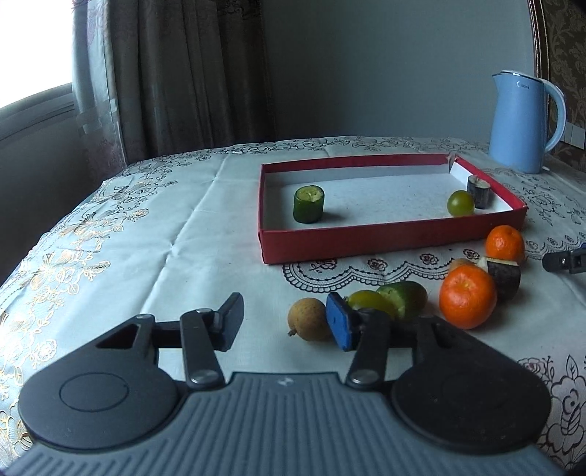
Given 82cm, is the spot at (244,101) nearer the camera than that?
Nope.
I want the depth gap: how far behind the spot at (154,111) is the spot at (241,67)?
39.0cm.
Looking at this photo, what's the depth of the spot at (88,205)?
41.6cm.
